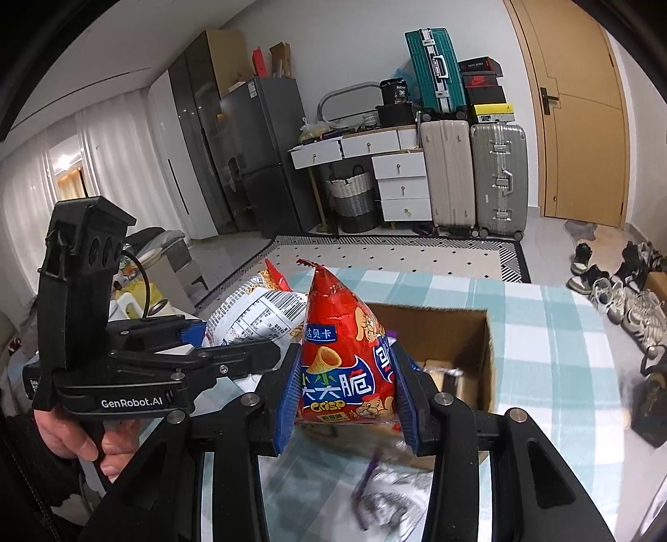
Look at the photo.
2000 mm: is point <186, 233> farther than that from the camera? Return a boolean. True
camera to the red crisp bag located at <346, 359> longer than camera to the white bag located at <254, 317>? Return a boolean. False
Is the silvery purple-edged wrapper located at <388, 492> in excess of 300 mm from the lens? Return a boolean. False
